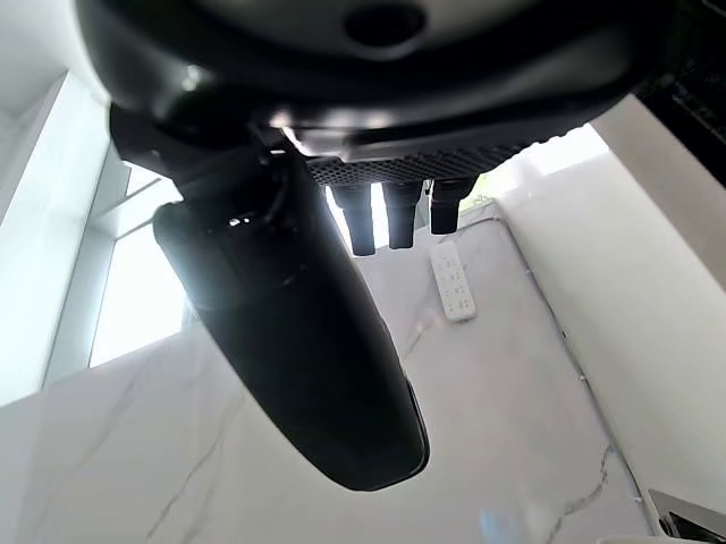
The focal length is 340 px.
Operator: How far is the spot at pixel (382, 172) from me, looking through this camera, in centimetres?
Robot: Maybe 9.0 cm.
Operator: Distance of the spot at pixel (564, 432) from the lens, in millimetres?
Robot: I'd say 624 mm.
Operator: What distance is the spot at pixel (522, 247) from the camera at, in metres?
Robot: Depth: 0.779 m.
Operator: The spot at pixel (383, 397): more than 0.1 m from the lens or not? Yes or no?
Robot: no
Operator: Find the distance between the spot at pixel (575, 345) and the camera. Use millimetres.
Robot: The camera is 639 mm from the spot at pixel (575, 345).
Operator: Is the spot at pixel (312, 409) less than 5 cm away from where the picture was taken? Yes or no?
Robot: no
